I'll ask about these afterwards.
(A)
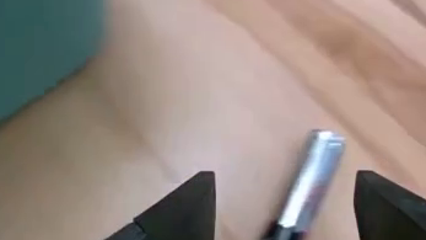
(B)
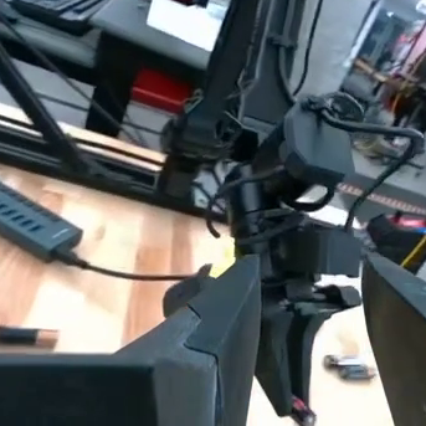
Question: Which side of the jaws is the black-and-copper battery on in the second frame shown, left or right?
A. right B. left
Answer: B

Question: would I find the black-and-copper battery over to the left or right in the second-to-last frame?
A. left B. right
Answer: B

